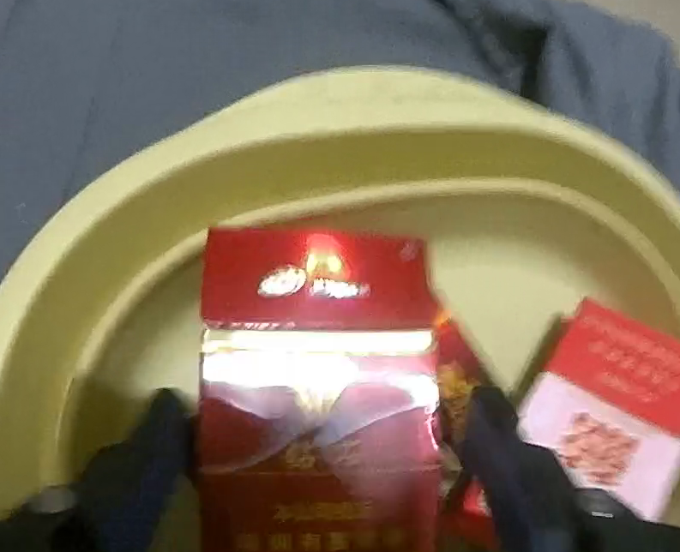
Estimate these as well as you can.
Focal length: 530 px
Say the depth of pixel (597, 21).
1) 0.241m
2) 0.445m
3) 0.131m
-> 1
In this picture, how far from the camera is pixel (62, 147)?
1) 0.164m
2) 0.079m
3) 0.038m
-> 1
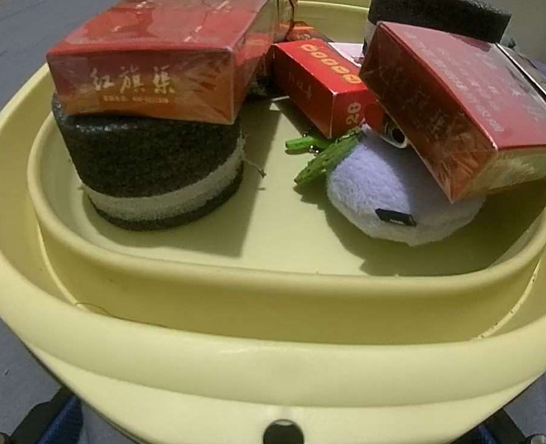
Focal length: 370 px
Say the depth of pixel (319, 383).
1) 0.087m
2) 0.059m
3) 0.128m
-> 2
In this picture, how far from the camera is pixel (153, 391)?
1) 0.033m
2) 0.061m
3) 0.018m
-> 2
